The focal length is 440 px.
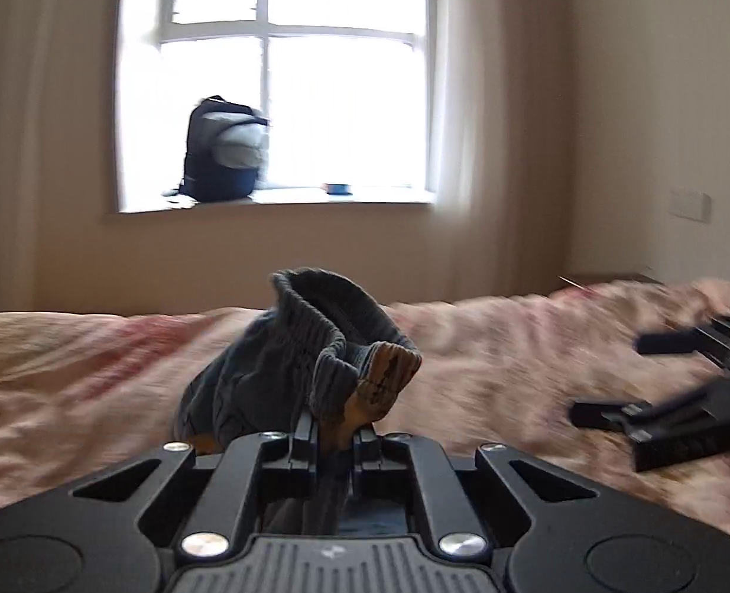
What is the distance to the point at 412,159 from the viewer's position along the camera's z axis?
2.398 metres

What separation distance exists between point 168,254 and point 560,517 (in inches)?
66.93

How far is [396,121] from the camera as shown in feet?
7.629

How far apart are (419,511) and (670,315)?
2.234 ft

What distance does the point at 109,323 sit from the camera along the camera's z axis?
1.568ft

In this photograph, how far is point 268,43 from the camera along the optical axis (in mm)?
2067

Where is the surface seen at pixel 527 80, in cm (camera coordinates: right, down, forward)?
(66.0, -86.2, 151.8)

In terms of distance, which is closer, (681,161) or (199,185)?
(681,161)

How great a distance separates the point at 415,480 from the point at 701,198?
4.801 ft

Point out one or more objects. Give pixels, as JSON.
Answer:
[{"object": "ribbed waistband", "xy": [329, 332]}]

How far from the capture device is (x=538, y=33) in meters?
1.468

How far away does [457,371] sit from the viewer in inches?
17.62

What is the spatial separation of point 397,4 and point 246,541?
2721 mm

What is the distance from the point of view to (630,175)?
53.60 inches

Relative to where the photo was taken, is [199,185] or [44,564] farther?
[199,185]

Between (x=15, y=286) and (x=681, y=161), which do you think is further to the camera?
(x=15, y=286)

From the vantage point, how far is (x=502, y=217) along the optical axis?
65.75 inches

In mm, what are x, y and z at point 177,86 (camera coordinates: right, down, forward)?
(-989, -1146, 2014)
